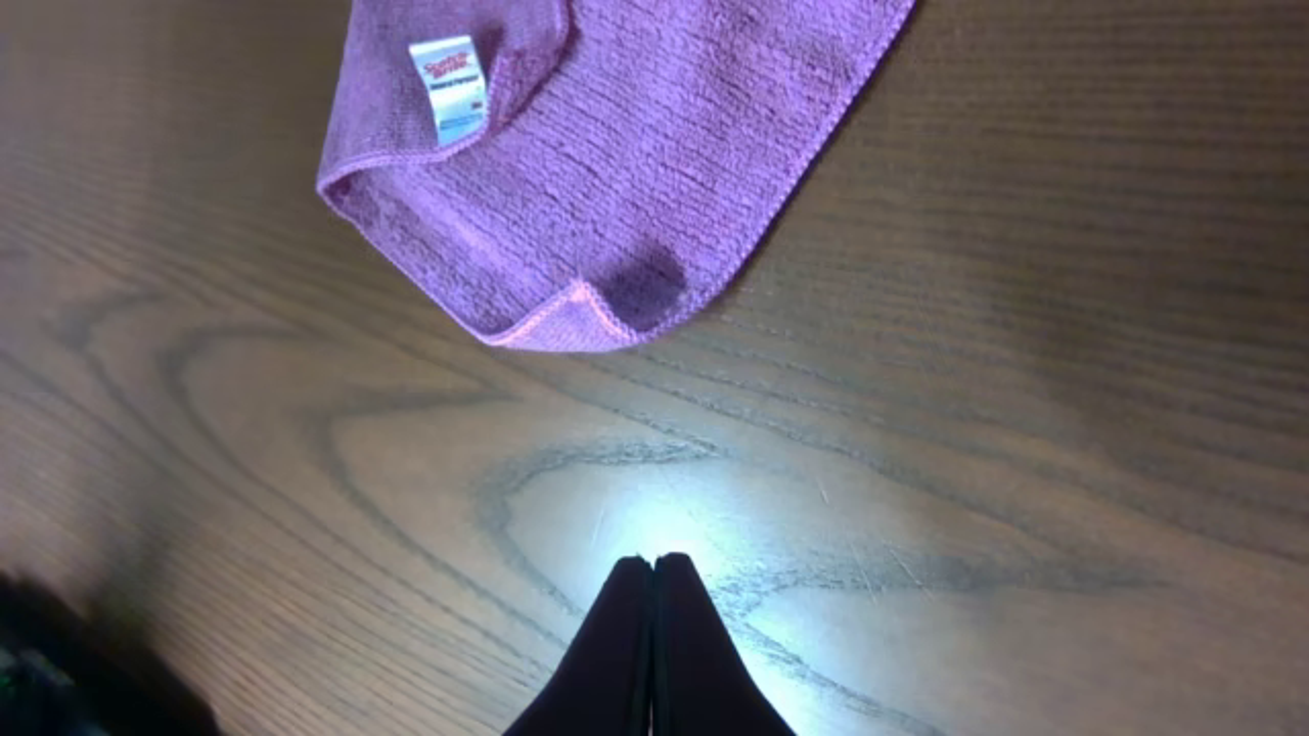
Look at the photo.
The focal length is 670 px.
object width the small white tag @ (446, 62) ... 20 millimeters.
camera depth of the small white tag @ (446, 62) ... 222 millimeters.
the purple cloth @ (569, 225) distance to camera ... 224 millimeters.
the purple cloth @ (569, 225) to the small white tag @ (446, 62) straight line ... 69 millimeters.
